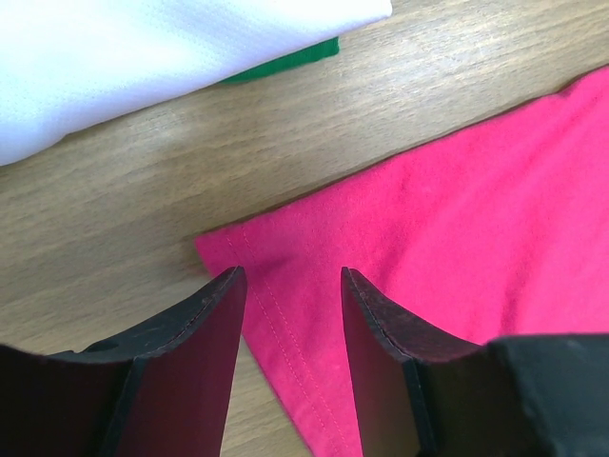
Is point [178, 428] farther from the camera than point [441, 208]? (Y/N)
N
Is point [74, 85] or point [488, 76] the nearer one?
point [74, 85]
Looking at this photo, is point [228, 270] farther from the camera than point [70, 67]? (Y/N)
Y
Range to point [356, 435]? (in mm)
217 millimeters
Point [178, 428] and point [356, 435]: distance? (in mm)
172 millimeters
